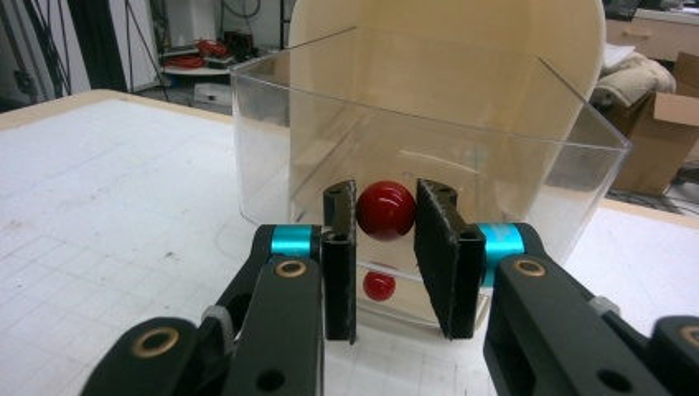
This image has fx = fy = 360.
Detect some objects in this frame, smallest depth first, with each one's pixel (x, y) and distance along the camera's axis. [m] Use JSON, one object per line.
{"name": "beige cloth", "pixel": [637, 75], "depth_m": 1.521}
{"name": "cardboard box", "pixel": [663, 129], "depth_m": 1.602}

